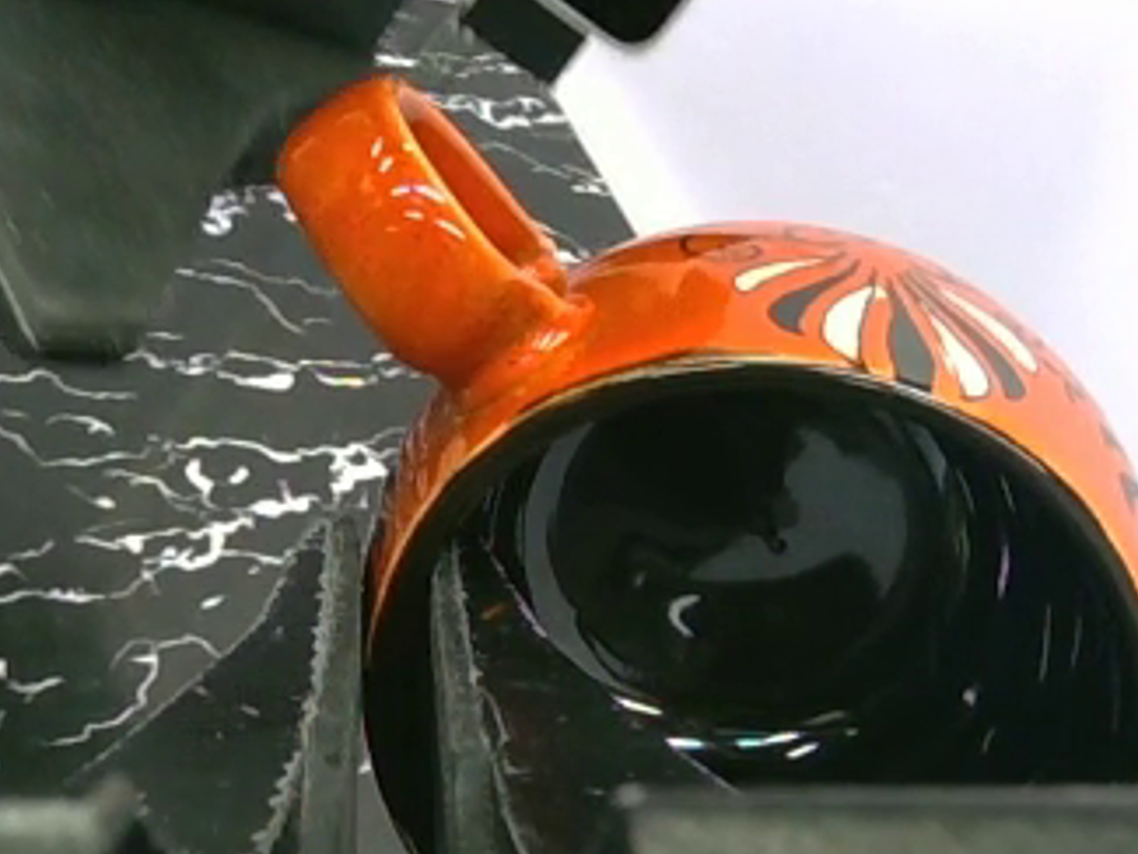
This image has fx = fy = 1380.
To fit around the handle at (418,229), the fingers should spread 1.9 cm.
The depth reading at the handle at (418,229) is 12.1 cm.
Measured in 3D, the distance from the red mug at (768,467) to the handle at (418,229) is 5.8 cm.
